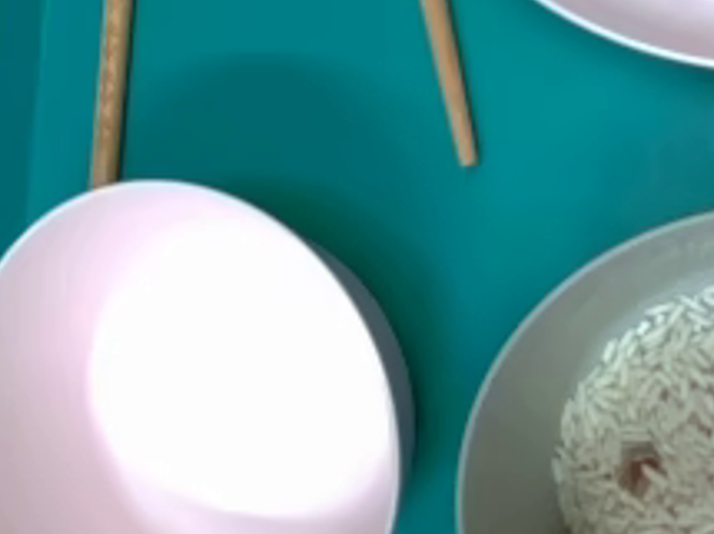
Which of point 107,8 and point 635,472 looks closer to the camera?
point 635,472

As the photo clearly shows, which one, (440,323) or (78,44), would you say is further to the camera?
(78,44)

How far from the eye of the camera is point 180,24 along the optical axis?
0.959 feet

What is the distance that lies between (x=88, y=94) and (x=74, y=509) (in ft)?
0.384

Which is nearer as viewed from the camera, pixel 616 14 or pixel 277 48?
pixel 616 14

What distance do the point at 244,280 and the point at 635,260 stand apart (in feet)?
0.323

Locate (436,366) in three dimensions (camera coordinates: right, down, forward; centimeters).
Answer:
(1.9, 2.5, 27.3)

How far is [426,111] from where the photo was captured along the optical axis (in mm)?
271

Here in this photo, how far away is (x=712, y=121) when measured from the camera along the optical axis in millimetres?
249

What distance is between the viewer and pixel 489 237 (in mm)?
267

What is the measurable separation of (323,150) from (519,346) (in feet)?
0.280

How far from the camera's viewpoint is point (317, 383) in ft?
0.904

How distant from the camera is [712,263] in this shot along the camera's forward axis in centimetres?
22.9

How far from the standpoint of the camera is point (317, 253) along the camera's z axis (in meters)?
0.240

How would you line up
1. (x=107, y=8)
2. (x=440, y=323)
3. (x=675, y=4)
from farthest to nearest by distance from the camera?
(x=107, y=8)
(x=440, y=323)
(x=675, y=4)

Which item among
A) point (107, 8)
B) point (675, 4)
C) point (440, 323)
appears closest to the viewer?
point (675, 4)

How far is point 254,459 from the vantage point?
0.283 meters

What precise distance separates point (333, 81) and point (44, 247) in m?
0.084

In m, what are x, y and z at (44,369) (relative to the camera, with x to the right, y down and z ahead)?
(-0.083, 0.027, 0.278)

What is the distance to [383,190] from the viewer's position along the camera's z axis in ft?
0.902

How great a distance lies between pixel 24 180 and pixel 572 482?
6.93 inches

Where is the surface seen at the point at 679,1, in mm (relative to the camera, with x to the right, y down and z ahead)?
(67, -56, 240)

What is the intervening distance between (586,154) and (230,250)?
0.284 ft
